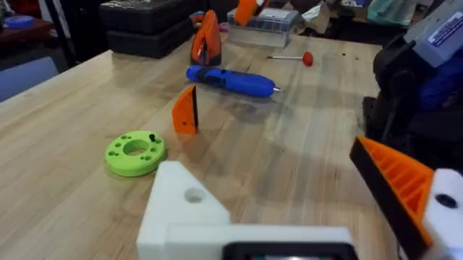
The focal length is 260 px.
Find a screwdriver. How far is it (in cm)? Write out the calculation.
Position in the image: (253, 85)
Opposite edges: (186, 74), (280, 89)
Span in the image = √((280 - 186)² + (89 - 74)²) = 95 px
Physical span ≈ 21.6 cm
Distance from the camera = focal length × physical span / span in the image = 260 × 21.6 / 95 = 59.1 cm
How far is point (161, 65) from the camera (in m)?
0.694
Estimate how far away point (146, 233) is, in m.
0.112
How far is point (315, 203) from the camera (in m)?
0.350
